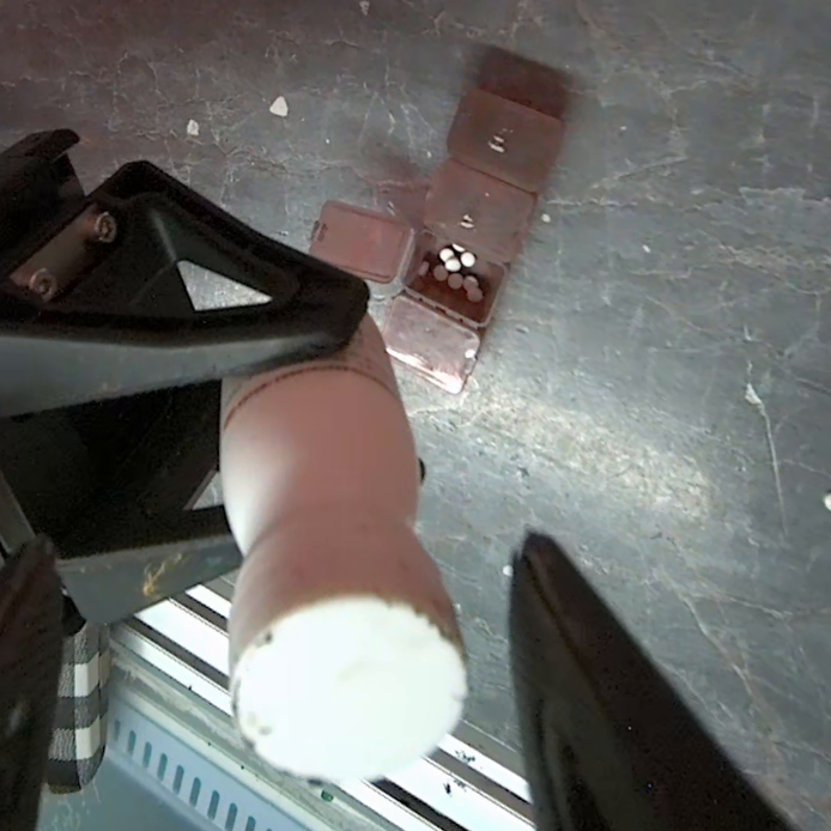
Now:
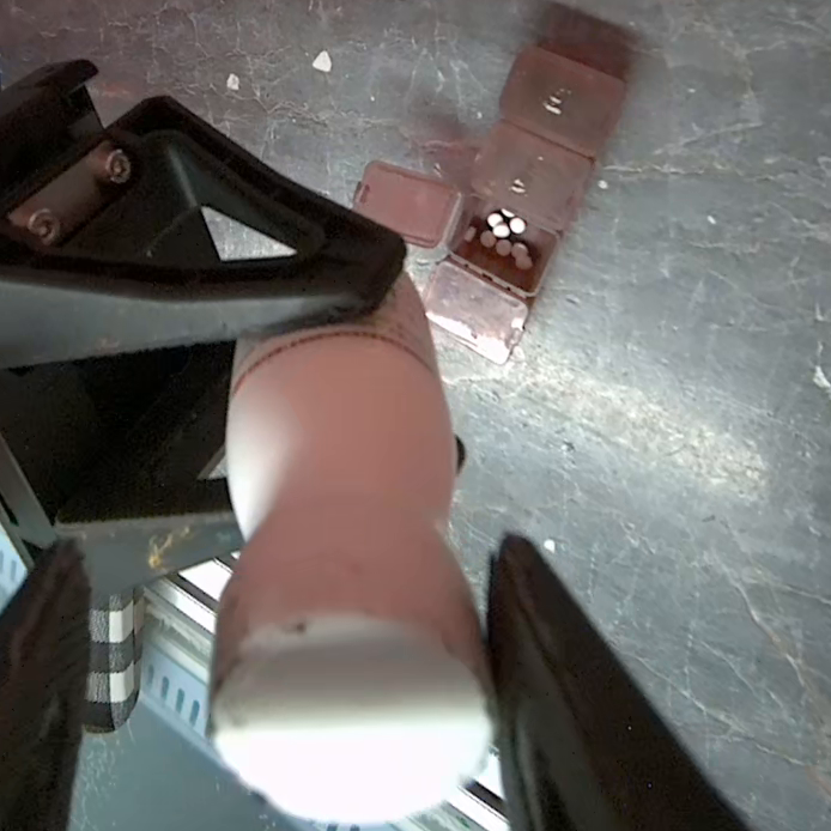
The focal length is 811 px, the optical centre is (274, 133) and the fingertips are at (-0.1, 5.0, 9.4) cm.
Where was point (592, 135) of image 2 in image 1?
[533, 172]
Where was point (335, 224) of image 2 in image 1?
[307, 273]
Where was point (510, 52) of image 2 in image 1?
[456, 94]
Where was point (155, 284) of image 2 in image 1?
[150, 332]
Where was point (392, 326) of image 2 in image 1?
[361, 360]
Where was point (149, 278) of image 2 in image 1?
[144, 327]
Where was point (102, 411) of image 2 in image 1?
[92, 454]
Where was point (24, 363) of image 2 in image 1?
[29, 410]
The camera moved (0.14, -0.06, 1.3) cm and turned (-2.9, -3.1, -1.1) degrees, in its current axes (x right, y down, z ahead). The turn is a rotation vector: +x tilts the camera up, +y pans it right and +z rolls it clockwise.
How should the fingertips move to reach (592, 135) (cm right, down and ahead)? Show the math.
Match in image 1: (533, 172)
Lens distortion: small, but non-square pixels can throw off triangulation
Depth by eye ≈ 29.1 cm
Right of the camera = (x − centre x) × depth ÷ focal length = (592 − 274) × 29.1 ÷ 811 = 11.4 cm
Down from the camera = (y − centre y) × depth ÷ focal length = (135 − 133) × 29.1 ÷ 811 = 0.1 cm
Offset = (right, down, depth) − fingertips = (11.4, 0.1, 29.1) − (-0.1, 5.0, 9.4) = (11.5, -4.9, 19.7) cm
Would closing now pinch that exact spot? no
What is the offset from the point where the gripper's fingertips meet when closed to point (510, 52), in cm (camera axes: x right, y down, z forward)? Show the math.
Match in image 1: (456, 94)
Lens distortion: small
Without the rotation = (456, 94) rotated by (2.9, 3.1, 1.1) degrees = (505, 56)
Disparity in x = 505 − 510 = -5 px, too small to triangulate
Depth by eye ≈ 32.3 cm
Right of the camera ≈ 9.4 cm
Down from the camera ≈ -3.0 cm
Offset = (right, down, depth) − fingertips = (9.4, -3.0, 32.3) − (-0.1, 5.0, 9.4) = (9.5, -8.0, 22.9) cm
Would closing now pinch that exact spot? no
